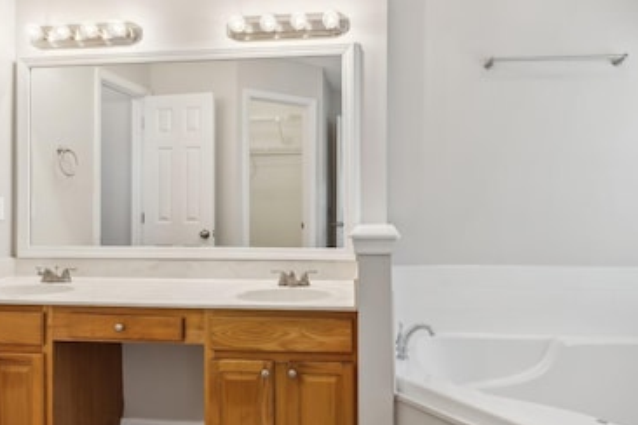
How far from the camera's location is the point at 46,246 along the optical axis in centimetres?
277

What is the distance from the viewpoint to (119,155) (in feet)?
8.90

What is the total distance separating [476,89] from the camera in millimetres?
2527

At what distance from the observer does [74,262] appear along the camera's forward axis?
2.75 metres

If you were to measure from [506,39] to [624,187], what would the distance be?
897 millimetres

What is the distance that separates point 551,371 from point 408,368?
0.71 meters

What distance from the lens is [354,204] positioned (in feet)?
8.19

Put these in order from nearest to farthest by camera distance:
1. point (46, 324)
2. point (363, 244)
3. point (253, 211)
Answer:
point (363, 244)
point (46, 324)
point (253, 211)

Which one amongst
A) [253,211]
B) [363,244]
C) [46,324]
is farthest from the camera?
[253,211]

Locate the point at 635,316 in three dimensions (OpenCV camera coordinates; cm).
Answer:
(147, 48, 242)

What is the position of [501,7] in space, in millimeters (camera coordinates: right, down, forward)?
(880, -987, 2507)

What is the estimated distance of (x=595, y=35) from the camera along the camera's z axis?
2451 mm

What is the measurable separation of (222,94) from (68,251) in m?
1.11

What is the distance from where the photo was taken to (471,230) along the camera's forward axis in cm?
254

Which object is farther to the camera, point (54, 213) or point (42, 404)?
point (54, 213)

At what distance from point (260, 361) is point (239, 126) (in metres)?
1.15

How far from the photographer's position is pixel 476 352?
233 centimetres

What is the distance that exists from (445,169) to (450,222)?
0.84 ft

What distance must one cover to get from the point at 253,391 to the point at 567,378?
1.34m

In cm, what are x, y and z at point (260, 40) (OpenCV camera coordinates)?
(-28, -84, 259)

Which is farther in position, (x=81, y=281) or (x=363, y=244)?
(x=81, y=281)

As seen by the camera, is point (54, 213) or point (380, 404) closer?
point (380, 404)

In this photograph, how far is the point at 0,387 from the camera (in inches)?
85.9
